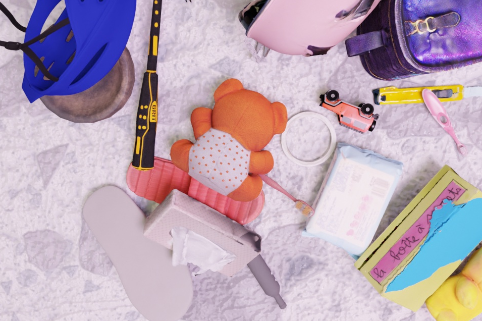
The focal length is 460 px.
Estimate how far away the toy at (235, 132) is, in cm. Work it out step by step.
Endpoints: (260, 93), (210, 188)
True size ≈ 17.2 cm
Size in pixels = sqrt((260 - 210)^2 + (188 - 93)^2) = 107 px
Depth = focal length * true size / size in pixels = 460 * 17.2 / 107 = 73.9 cm
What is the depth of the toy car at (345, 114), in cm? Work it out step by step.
Endpoints: (319, 96), (377, 119)
True size ≈ 10.1 cm
Size in pixels = sqrt((377 - 319)^2 + (119 - 96)^2) = 62 px
Depth = focal length * true size / size in pixels = 460 * 10.1 / 62 = 74.9 cm
